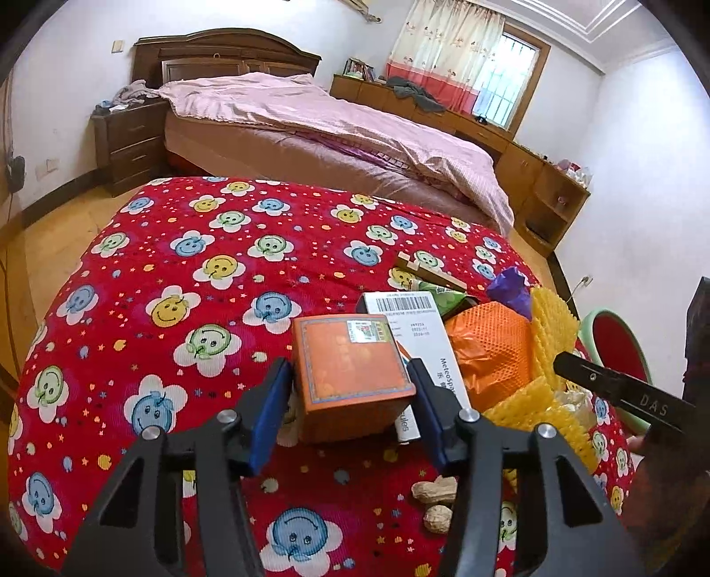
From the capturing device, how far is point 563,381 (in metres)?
0.153

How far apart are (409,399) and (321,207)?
0.256 m

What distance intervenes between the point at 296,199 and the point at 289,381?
0.246 metres

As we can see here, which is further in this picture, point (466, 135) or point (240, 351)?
point (466, 135)

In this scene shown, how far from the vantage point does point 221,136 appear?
100.9 centimetres

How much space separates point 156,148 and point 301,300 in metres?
1.714

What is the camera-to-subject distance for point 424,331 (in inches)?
5.99

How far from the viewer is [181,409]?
0.115 meters

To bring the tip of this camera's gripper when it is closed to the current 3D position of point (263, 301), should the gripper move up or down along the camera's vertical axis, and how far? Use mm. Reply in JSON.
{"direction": "up", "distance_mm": 29}

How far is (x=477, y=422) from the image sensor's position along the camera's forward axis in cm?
6.9

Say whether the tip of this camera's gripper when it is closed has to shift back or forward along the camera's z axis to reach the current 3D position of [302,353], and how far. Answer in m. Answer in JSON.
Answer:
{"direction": "back", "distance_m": 0.030}

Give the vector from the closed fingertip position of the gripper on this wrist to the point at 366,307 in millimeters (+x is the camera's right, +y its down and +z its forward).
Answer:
(9, -26, 27)

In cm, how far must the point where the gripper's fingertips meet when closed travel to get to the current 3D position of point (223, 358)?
7.5

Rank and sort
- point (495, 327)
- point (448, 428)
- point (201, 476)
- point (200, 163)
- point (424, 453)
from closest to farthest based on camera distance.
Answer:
point (201, 476) < point (448, 428) < point (424, 453) < point (495, 327) < point (200, 163)

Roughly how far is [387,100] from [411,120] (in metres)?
0.401

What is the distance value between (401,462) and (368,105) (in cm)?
357.5

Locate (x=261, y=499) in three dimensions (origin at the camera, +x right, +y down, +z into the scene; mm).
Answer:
(-43, 97, 97)

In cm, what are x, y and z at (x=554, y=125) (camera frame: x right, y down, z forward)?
(244.3, -201.3, 211.6)

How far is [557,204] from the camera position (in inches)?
78.51

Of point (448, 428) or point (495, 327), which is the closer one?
point (448, 428)

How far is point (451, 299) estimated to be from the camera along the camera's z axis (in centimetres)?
19.0

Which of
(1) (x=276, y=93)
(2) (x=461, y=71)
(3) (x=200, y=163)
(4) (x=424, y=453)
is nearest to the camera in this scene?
(4) (x=424, y=453)

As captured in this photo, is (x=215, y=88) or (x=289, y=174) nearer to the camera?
(x=289, y=174)

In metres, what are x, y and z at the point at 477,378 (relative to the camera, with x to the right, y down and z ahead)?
(0.078, 0.053, 0.151)

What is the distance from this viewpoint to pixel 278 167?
3.220 ft

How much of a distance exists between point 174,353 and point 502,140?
10.920 ft

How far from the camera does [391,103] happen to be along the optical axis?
104.49 inches
